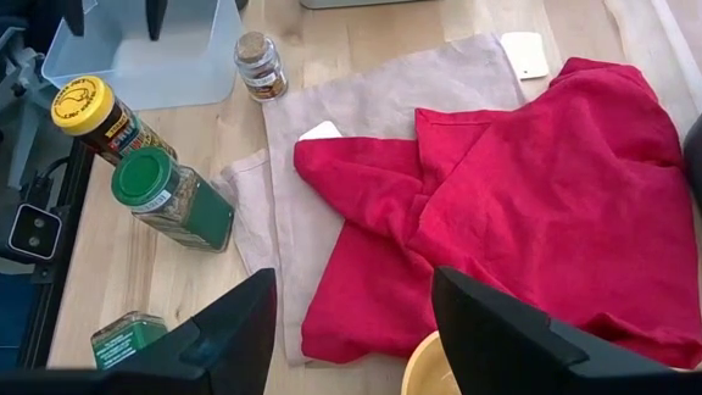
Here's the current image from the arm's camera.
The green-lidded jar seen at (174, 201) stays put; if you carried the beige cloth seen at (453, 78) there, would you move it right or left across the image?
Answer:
left
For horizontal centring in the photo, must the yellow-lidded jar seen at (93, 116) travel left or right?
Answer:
right
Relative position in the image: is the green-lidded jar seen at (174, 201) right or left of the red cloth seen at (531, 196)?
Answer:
left
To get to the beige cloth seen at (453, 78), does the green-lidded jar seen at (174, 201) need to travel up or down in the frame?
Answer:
up
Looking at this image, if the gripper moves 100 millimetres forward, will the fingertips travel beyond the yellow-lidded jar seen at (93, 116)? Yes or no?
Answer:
no
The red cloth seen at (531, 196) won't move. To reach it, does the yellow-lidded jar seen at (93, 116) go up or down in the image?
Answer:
down
